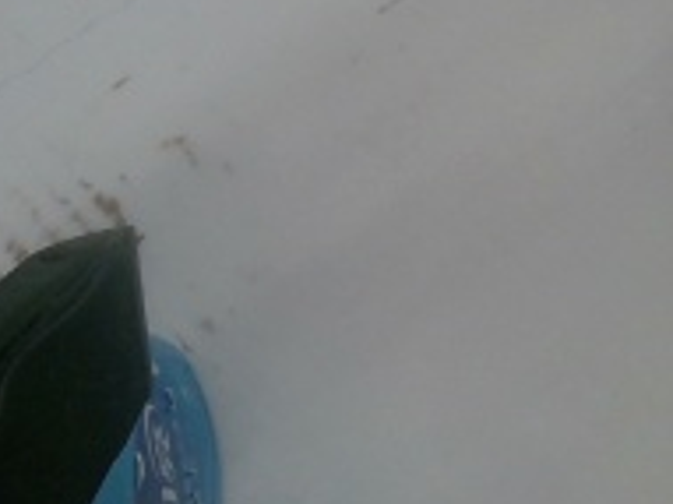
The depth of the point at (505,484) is 27.0 centimeters.
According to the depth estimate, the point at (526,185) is 28.4 centimeters from the camera.
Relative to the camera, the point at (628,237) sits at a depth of 28.2 centimeters.
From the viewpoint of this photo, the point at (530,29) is 29.1 centimeters away.
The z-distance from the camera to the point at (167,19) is 29.0 centimeters.
